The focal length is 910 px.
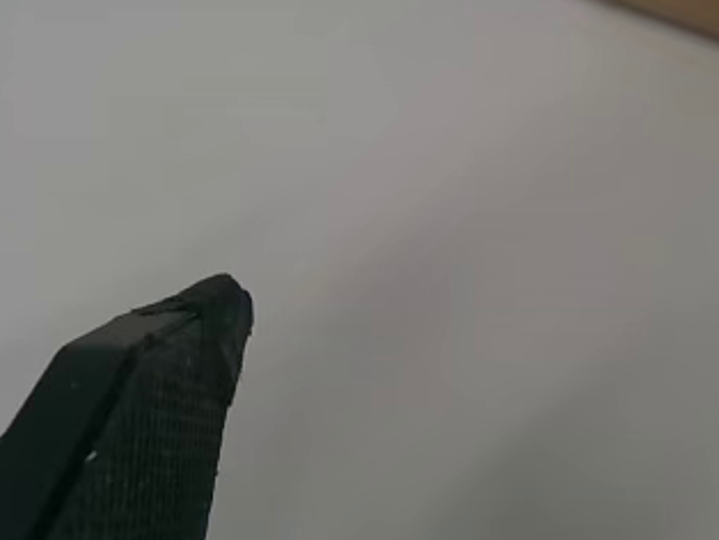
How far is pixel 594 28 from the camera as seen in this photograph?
23.2cm

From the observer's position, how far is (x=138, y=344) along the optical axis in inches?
3.15

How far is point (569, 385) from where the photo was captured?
0.169 m

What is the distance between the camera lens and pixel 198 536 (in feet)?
0.303

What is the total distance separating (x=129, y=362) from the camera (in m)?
0.077

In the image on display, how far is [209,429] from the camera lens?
97 millimetres

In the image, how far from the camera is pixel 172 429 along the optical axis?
8.5cm
